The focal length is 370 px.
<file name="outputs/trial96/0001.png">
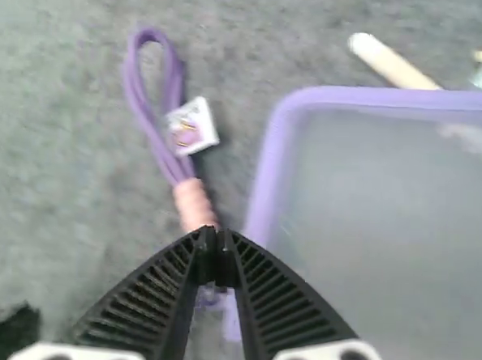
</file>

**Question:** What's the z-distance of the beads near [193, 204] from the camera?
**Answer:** approx. 19.2 cm

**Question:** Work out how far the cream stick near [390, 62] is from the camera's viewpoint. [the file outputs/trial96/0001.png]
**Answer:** approx. 19.9 cm

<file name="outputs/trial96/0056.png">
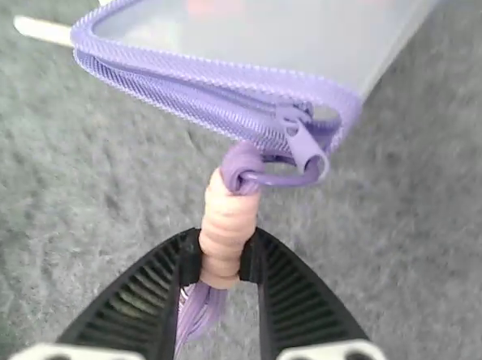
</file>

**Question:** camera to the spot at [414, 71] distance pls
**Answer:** approx. 25.1 cm

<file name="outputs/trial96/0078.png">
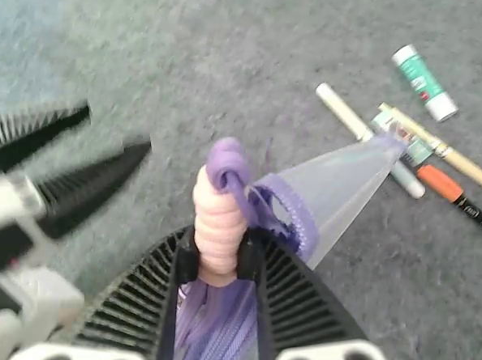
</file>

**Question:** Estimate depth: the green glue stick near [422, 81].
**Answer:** approx. 33.4 cm

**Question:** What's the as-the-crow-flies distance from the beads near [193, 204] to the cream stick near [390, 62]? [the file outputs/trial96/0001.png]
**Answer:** approx. 13.0 cm

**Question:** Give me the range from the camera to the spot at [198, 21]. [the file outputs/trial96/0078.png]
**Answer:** approx. 37.2 cm

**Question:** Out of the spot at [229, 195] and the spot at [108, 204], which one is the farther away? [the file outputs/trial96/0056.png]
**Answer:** the spot at [108, 204]

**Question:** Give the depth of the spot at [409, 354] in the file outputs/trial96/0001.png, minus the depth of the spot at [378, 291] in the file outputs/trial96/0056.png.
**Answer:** -7.9 cm

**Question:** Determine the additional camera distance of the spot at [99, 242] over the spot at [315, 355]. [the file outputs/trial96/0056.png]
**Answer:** approx. 18.9 cm

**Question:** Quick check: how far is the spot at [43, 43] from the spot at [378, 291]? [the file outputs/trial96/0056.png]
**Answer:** approx. 30.4 cm

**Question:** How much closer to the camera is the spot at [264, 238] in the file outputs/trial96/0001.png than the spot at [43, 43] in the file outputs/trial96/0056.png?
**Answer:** 9.5 cm

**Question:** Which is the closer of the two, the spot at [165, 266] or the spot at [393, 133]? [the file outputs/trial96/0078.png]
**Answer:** the spot at [165, 266]

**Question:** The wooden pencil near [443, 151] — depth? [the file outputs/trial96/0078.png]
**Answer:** approx. 32.2 cm

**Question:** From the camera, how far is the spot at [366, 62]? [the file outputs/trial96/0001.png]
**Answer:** approx. 20.4 cm

